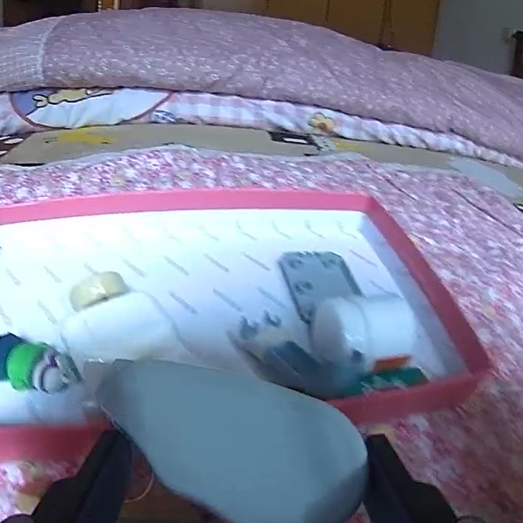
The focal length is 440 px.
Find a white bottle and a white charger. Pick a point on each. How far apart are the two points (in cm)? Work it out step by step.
White bottle: pixel (367, 325), depth ~ 20.3 cm
White charger: pixel (116, 328), depth ~ 20.6 cm
Gap across the image ~ 12.0 cm
Depth gap = 20.6 - 20.3 = 0.3 cm
Distance = sqrt(gap across the image**2 + depth gap**2) = sqrt(12.0**2 + 0.3**2) = 12.0 cm
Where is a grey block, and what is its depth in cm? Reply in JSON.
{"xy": [320, 278], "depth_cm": 27.7}
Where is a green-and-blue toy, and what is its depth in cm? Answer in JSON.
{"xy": [23, 364], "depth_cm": 18.6}
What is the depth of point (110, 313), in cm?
21.2
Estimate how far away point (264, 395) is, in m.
0.12
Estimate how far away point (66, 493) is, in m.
0.09
